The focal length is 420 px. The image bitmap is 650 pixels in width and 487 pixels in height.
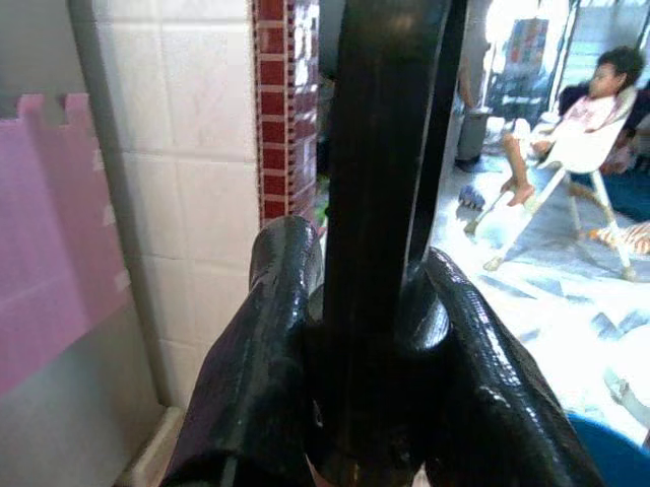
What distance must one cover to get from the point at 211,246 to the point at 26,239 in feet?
1.101

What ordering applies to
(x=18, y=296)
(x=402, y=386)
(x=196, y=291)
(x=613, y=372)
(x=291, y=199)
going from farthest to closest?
(x=613, y=372), (x=196, y=291), (x=291, y=199), (x=18, y=296), (x=402, y=386)

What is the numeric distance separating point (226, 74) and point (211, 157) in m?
0.159

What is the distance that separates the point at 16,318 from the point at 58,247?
0.125 meters

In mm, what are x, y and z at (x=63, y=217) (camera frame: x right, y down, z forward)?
(-441, -43, 688)

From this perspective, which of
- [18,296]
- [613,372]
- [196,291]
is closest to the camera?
[18,296]

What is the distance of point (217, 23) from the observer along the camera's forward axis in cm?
69.1

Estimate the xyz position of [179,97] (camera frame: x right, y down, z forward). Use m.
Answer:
(-0.277, -0.271, 0.770)

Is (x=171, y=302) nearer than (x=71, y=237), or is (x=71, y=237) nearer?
(x=71, y=237)

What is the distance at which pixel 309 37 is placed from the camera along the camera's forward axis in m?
0.733

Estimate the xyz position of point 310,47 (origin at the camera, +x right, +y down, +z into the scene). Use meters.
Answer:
(-0.032, -0.356, 0.748)

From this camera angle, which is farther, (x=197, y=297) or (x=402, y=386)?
(x=197, y=297)

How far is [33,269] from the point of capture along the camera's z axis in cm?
63.9

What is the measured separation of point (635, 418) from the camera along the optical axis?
1142 mm

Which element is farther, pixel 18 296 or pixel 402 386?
pixel 18 296

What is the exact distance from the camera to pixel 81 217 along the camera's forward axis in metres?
0.726

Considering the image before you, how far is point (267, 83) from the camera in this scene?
2.313ft

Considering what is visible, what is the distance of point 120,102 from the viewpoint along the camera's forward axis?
810 millimetres

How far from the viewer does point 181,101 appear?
771 mm

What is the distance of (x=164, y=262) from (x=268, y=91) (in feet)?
1.551

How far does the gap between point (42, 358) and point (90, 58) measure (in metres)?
0.551

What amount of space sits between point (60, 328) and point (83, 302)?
0.060 metres

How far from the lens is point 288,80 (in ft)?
2.269
